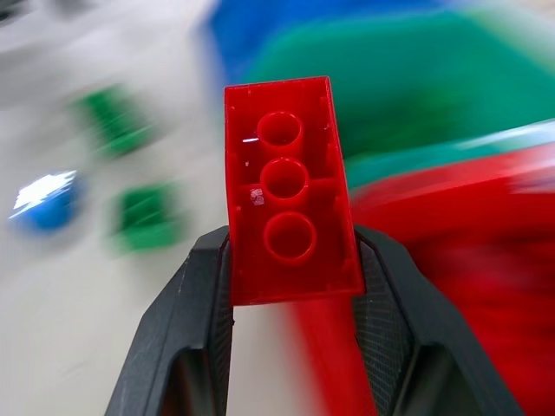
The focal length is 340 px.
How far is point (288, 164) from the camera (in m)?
0.09
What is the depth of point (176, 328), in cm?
6.0
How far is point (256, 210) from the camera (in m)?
0.09
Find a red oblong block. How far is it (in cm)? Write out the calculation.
Pixel: (291, 236)
Endpoints: (227, 195), (345, 185)
Size in pixels = sqrt((345 - 227)^2 + (195 - 185)^2) = 118 px
Real size: about 3.0 cm
Depth = focal length * real size / size in pixels = 340 * 3.0 / 118 = 8.6 cm
